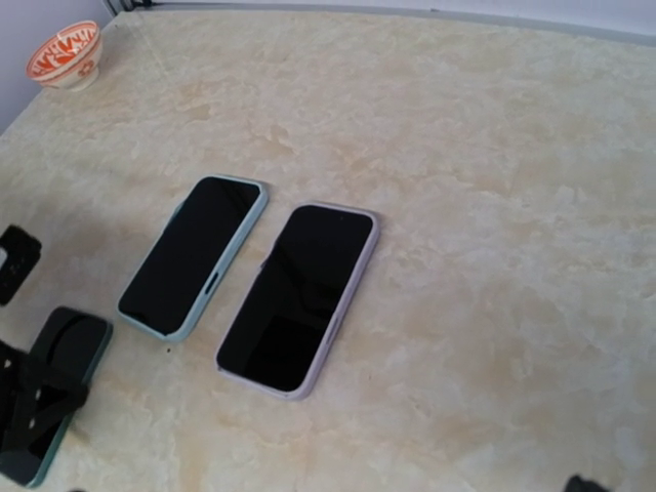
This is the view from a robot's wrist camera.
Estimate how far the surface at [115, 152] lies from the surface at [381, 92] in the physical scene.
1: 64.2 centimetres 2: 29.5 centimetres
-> 2
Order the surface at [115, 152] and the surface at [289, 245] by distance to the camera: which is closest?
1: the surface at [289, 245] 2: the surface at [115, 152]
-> 1
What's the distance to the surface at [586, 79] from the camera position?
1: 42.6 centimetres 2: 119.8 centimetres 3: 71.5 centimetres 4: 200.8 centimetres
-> 1
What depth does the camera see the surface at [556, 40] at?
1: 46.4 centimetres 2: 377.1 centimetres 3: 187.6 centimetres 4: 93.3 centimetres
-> 1
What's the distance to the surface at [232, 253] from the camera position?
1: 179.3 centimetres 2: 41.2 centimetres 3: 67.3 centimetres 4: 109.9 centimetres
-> 2
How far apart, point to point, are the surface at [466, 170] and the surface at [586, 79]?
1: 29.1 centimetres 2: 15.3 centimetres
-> 2
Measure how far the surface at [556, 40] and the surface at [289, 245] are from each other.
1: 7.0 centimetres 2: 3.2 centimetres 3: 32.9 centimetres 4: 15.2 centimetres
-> 3
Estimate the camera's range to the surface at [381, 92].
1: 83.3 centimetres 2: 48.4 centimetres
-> 2
